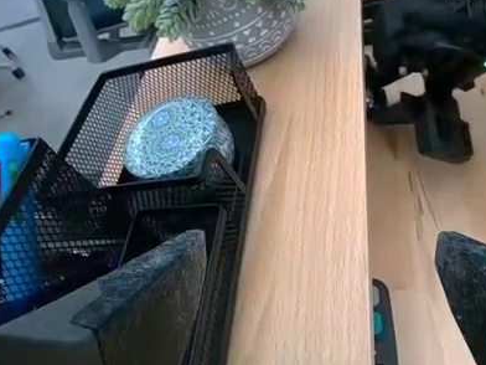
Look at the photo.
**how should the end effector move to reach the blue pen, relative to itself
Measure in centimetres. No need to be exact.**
12 centimetres to the left, 3 centimetres down, 4 centimetres forward

